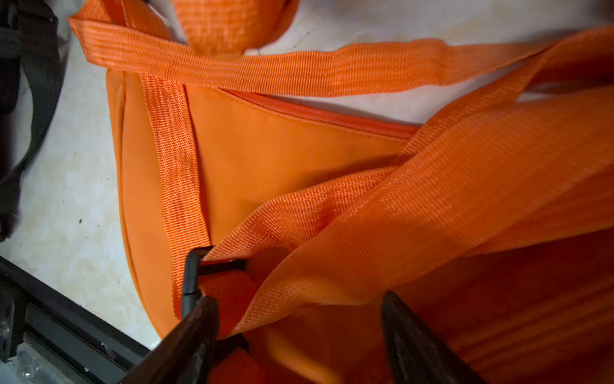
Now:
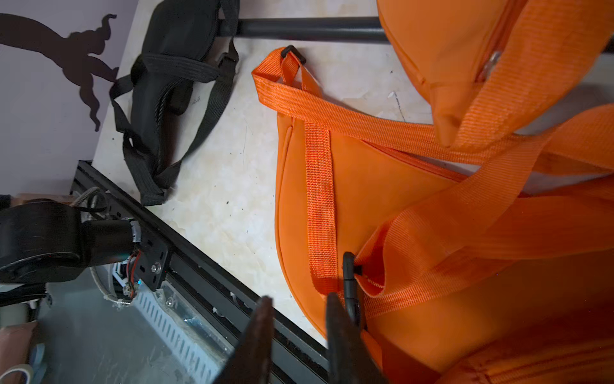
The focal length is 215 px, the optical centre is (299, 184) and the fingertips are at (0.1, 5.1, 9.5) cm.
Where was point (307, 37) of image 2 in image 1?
out of view
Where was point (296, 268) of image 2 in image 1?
[154, 289]
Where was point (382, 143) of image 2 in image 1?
[245, 88]
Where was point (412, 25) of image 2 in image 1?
out of view
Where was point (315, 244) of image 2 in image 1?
[179, 247]
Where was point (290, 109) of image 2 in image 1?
[115, 59]
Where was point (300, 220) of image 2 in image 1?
[154, 218]
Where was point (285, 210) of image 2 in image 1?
[131, 207]
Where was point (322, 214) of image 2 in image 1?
[183, 203]
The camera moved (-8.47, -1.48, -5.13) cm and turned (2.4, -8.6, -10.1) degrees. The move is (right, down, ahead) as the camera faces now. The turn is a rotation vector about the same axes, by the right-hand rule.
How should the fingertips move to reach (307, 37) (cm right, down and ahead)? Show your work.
Match in image 1: out of view, so can't triangulate
Estimated depth ≈ 24.7 cm
Right of the camera ≈ 1.0 cm
Down from the camera ≈ -15.7 cm
From the fingertips = (right, down, depth) - fingertips = (1.0, -15.7, 24.7) - (0.1, 5.1, 9.5) = (0.9, -20.8, 15.2) cm
If I closed now, would that point be between the fingertips? no
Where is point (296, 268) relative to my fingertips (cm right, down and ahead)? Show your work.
Match in image 1: (154, 289)
Lens distortion: small
With the camera's turn undone = (154, 289) rotated by (-2.4, 8.6, 10.1) degrees = (180, 268)
Disparity in x = 180 - 296 = -116 px
Pixels from centre = 180 - 299 = -119 px
Depth = (focal length · move right - pixels from centre · move ahead) / disparity = (215 · (-8.47) - (-119) · (-5.13)) / (-116) = (-1821.05 - 610.47) / (-116) = -2431.52 / (-116) = 21.0 cm
Right of the camera ≈ -0.3 cm
Down from the camera ≈ 7.6 cm
From the fingertips = (right, down, depth) - fingertips = (-0.3, 7.6, 21.0) - (0.1, 5.1, 9.5) = (-0.4, 2.5, 11.5) cm
If I closed now, would that point be between the fingertips? no
